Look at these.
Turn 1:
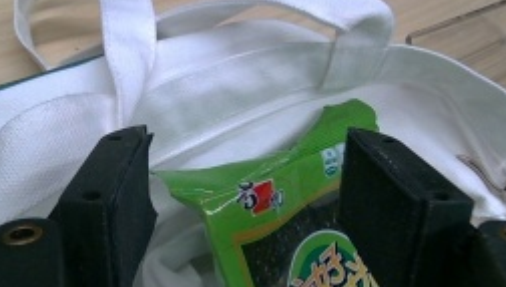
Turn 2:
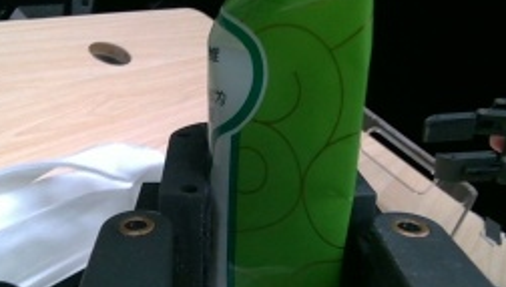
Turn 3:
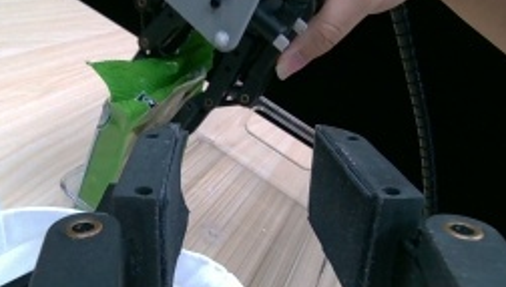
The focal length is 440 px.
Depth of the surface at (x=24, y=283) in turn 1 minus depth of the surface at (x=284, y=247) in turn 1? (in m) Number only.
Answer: -0.11
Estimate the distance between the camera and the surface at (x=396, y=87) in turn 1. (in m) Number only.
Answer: 0.22
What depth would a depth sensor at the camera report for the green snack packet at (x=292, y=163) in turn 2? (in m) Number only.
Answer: 0.08
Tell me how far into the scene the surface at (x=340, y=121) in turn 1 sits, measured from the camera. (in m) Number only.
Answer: 0.20
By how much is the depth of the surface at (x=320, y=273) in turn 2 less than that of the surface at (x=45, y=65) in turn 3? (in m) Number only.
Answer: 0.37
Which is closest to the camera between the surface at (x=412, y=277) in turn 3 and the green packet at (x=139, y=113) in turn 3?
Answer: surface at (x=412, y=277) in turn 3
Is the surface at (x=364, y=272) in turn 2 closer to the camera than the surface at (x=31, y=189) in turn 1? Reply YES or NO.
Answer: YES
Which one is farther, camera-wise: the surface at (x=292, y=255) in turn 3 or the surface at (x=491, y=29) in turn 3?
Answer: surface at (x=292, y=255) in turn 3
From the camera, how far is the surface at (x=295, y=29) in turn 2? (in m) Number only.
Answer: 0.07
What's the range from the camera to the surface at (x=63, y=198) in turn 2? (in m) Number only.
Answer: 0.21
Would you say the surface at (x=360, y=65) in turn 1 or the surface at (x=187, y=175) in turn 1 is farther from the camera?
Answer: surface at (x=360, y=65) in turn 1
